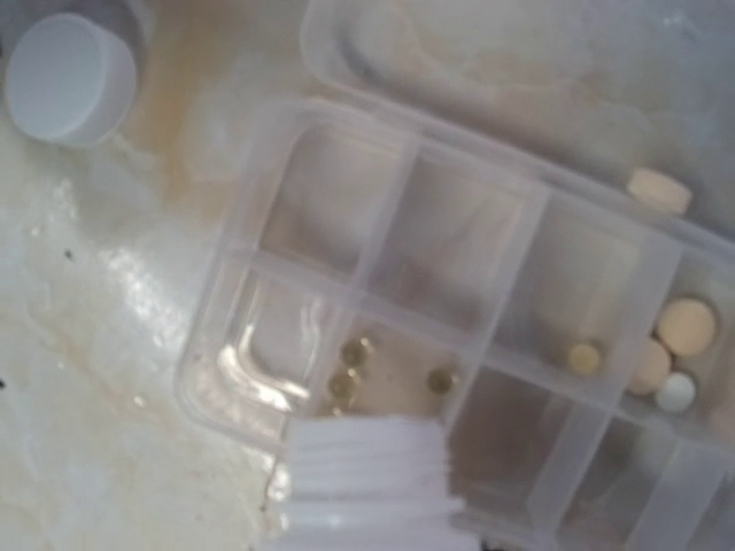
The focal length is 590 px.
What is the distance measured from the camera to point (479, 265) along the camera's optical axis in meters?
0.118

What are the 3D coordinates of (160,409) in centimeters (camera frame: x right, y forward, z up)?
(-4.7, 13.0, -3.1)

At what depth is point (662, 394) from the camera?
0.114 m

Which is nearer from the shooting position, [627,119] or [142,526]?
[627,119]

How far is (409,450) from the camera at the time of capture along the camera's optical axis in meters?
0.078

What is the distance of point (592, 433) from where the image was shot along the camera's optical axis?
11.7cm

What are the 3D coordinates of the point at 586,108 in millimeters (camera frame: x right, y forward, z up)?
(46, 113, 34)

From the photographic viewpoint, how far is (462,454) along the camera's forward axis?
12.1 cm

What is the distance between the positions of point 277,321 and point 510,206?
54mm

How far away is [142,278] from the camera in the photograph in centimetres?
12.8

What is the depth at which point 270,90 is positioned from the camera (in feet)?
0.399

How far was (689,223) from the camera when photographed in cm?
11.1

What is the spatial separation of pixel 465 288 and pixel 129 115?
8.5 centimetres

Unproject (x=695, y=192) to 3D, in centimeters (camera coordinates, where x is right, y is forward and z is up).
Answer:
(6.9, 11.1, 1.7)

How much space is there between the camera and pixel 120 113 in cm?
12.5

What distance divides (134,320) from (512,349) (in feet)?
0.275

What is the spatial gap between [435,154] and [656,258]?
0.166ft

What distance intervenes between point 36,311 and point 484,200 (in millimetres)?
109

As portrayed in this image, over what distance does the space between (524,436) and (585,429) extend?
0.013 m
